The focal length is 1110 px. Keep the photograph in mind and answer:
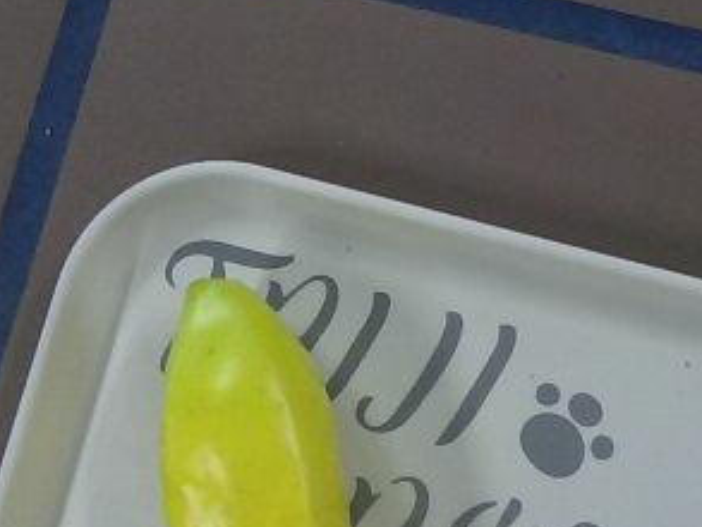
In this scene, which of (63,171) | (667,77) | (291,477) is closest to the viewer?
(291,477)

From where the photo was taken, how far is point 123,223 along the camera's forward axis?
0.250m

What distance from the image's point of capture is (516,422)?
0.241 meters

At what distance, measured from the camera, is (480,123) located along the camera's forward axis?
0.247 m

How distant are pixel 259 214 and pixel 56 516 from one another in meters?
0.078

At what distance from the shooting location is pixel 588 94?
0.797ft

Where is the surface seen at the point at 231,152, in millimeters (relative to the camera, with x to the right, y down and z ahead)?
(-27, -25, 257)

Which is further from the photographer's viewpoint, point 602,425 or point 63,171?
point 63,171

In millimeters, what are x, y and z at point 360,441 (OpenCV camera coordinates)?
(2, 38, 248)

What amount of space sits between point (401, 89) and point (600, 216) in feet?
0.175

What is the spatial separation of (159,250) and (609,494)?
0.112m

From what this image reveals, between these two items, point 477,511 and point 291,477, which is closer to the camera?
point 291,477

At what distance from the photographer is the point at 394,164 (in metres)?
0.250

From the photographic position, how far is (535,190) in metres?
0.244

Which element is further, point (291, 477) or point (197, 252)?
point (197, 252)

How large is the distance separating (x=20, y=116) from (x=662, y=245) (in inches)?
5.85

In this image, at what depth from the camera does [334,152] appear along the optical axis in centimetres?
25.3

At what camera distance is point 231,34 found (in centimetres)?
25.9

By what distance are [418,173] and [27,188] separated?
0.089 m

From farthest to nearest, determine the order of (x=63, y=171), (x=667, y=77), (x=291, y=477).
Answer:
(x=63, y=171), (x=667, y=77), (x=291, y=477)

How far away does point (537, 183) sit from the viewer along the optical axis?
24.4cm

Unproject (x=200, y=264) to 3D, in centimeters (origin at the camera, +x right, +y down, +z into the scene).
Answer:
(-3.3, 0.0, 25.6)
